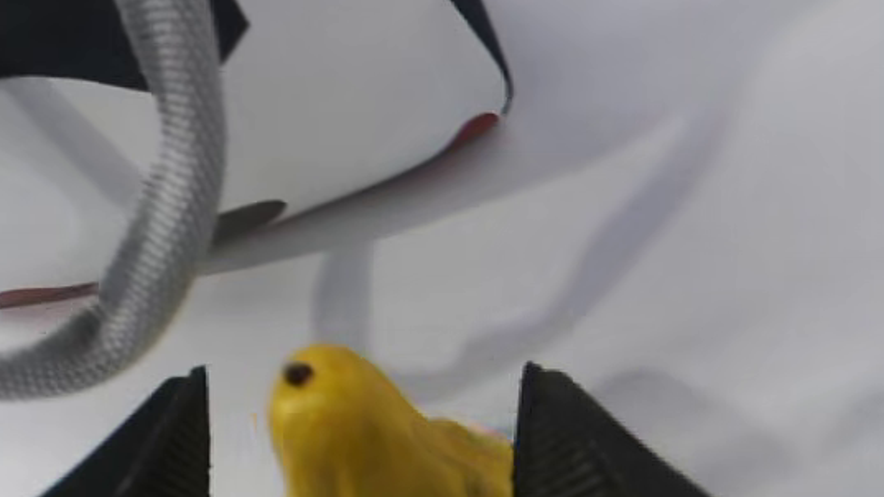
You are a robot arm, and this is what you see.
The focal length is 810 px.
### how far to the bag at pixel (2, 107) from gripper tips in each direction
[inches] Digits only. Use signs: + is left and down and forward.
+3.8, -0.7, +4.9

